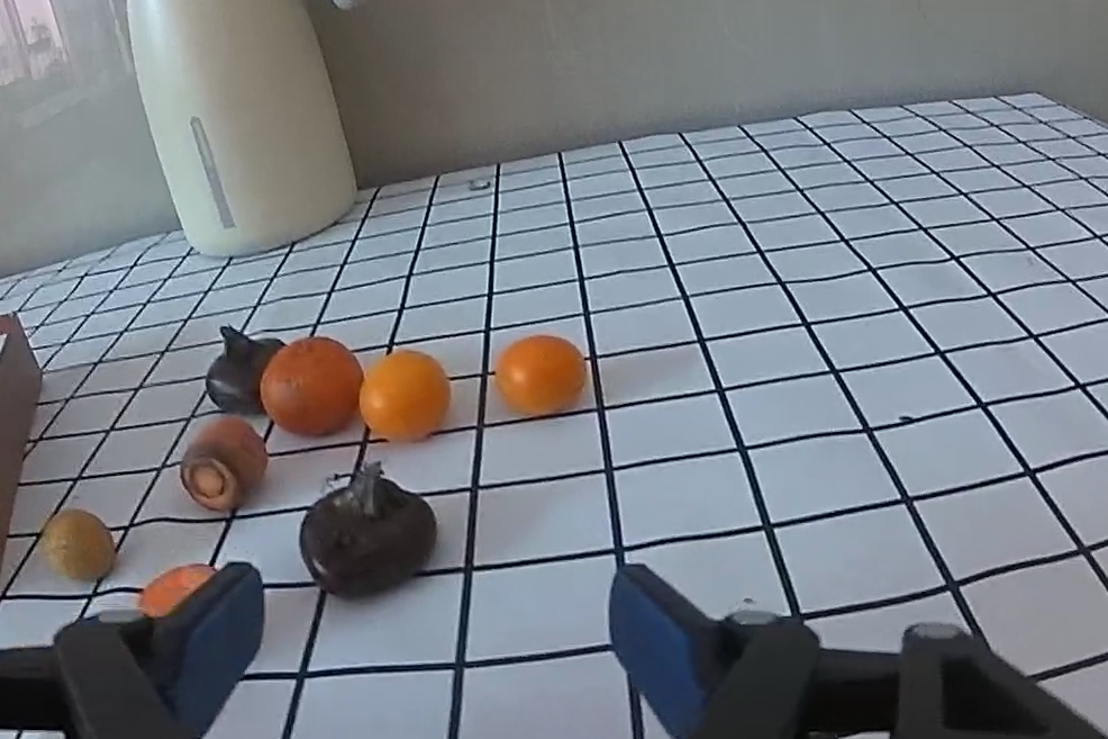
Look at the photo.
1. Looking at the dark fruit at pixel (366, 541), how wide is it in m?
Around 0.039 meters across.
